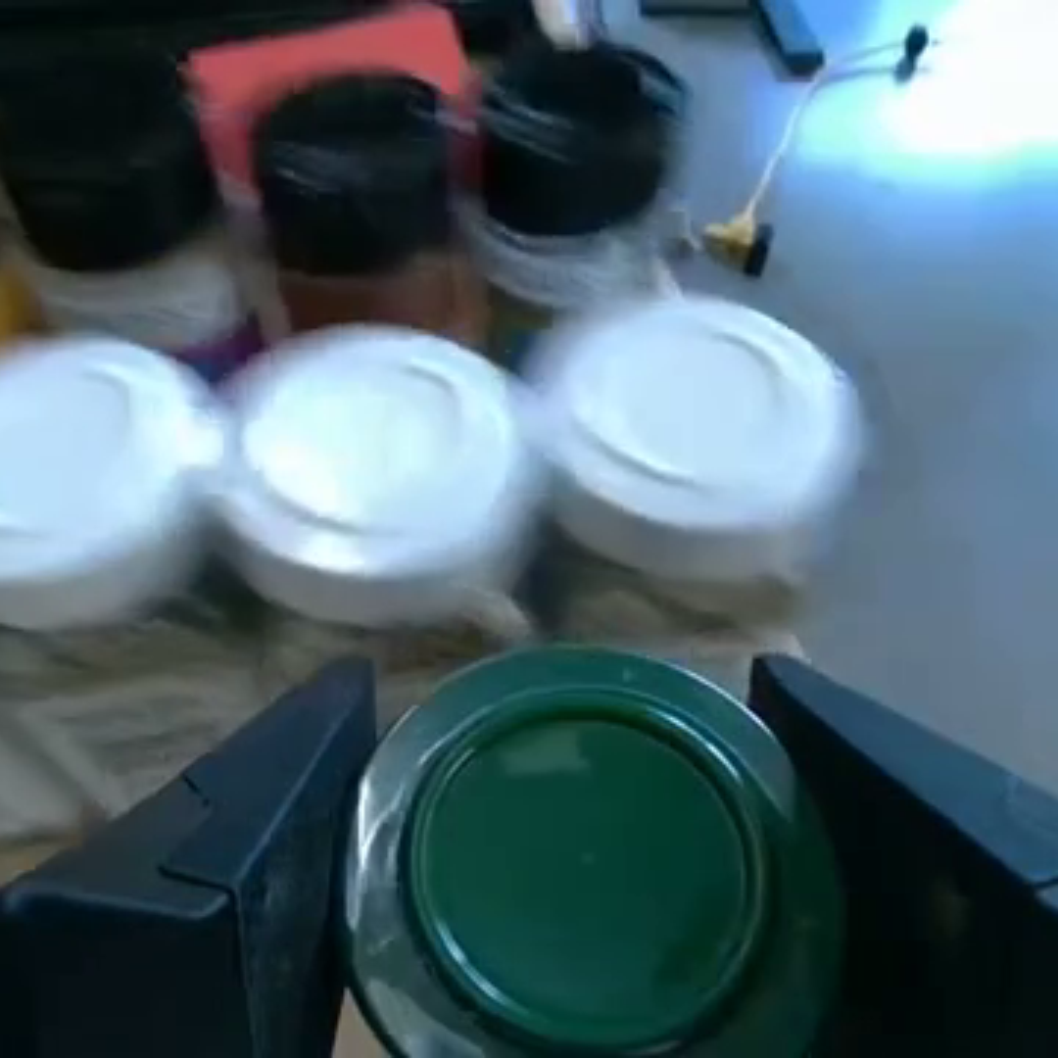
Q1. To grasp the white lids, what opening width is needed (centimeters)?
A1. around 4.2 cm

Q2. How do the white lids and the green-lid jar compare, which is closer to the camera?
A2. the green-lid jar

